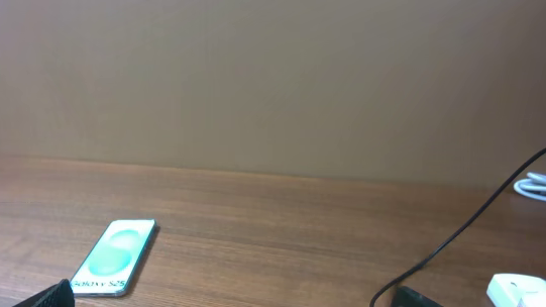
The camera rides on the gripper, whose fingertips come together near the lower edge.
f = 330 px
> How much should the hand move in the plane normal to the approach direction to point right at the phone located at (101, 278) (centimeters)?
14.9 cm to the left, then 18.2 cm down.
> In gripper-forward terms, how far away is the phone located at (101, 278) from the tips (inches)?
8.6 in.
